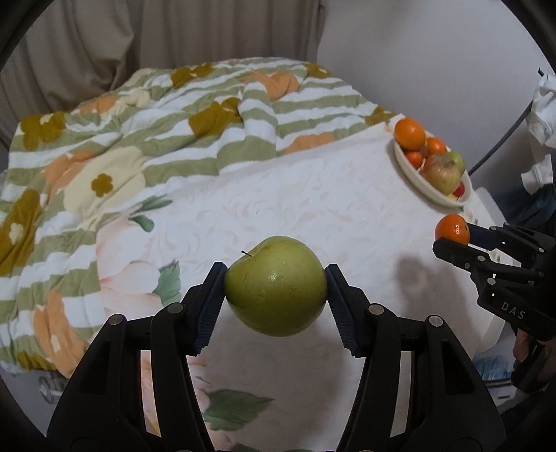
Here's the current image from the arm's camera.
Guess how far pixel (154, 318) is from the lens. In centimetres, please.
6.4cm
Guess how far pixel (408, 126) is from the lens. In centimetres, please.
27.8cm
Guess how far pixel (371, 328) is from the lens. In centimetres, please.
6.6cm
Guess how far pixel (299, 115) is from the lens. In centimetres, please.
69.9cm
